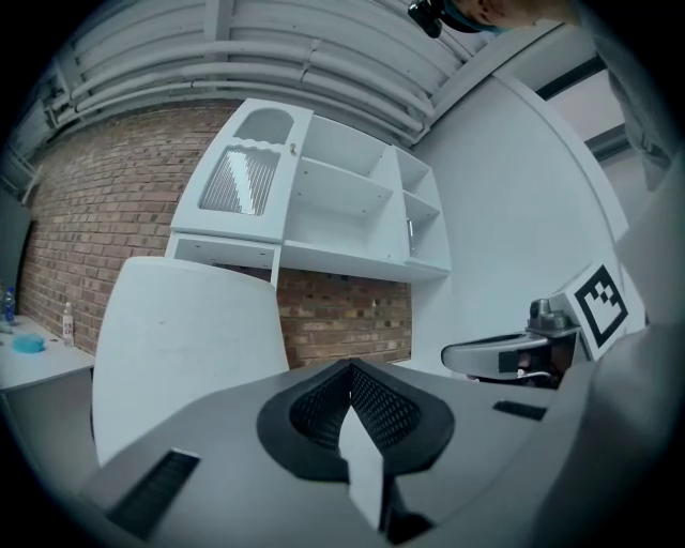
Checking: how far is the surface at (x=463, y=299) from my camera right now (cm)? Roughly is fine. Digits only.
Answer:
85
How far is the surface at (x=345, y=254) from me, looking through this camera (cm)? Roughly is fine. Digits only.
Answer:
46
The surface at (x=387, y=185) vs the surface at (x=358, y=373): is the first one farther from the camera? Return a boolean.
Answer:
true
